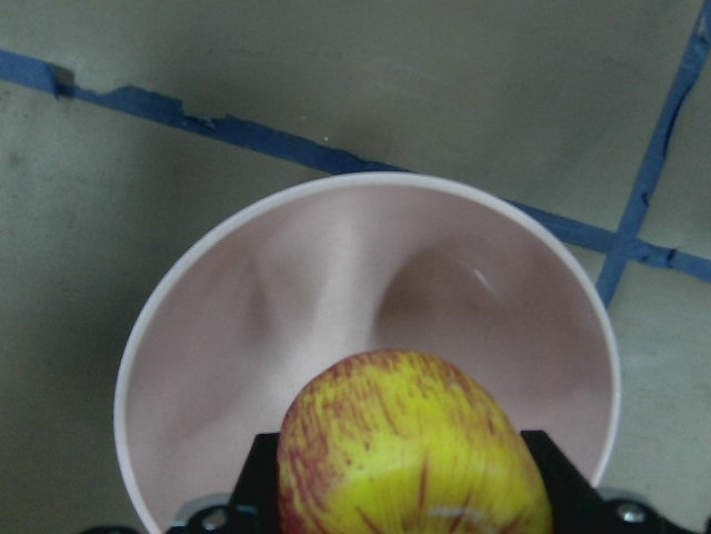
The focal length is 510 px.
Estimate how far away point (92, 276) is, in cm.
19.3
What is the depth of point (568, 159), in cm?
19.7
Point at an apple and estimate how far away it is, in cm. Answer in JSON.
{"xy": [396, 445], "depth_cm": 13.2}
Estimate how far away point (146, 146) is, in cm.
18.3
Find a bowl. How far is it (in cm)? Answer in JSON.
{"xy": [337, 267], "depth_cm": 19.6}
